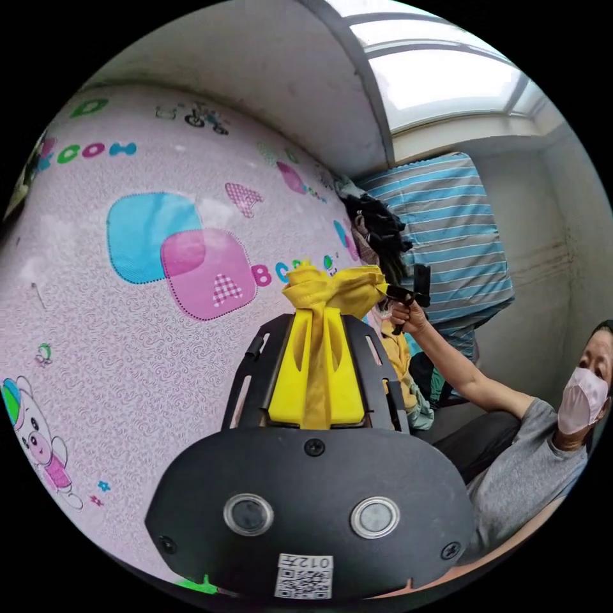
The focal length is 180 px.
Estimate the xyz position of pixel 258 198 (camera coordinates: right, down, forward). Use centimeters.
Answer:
(-12.9, -29.2, 40.1)

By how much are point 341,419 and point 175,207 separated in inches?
14.04

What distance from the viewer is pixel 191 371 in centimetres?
20.5

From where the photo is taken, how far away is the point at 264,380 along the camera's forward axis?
7.4 centimetres

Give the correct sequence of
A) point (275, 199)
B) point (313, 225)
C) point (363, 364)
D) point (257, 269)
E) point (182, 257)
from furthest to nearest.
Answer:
point (313, 225)
point (275, 199)
point (257, 269)
point (182, 257)
point (363, 364)

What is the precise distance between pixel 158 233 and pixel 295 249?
0.35 meters

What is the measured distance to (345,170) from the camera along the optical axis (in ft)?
3.68

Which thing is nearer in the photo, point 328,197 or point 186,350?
point 186,350

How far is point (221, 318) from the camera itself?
0.869 ft

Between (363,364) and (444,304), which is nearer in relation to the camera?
(363,364)

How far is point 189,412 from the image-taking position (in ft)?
0.61

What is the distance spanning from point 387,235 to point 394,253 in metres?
0.14

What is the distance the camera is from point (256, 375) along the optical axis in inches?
2.98

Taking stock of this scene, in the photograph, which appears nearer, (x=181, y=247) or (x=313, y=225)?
(x=181, y=247)

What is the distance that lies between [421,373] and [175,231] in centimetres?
140.0

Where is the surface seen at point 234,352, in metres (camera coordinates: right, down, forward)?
(-0.118, 0.066, 0.267)

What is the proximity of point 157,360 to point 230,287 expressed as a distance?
167 millimetres

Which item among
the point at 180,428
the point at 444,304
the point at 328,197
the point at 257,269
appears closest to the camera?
the point at 180,428

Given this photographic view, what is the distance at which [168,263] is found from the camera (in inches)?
8.17

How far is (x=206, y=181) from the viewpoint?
277 mm

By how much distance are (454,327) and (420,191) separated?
1.13 metres

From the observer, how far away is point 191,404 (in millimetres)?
191

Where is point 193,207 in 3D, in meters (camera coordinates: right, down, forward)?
(-0.205, -0.185, 0.249)
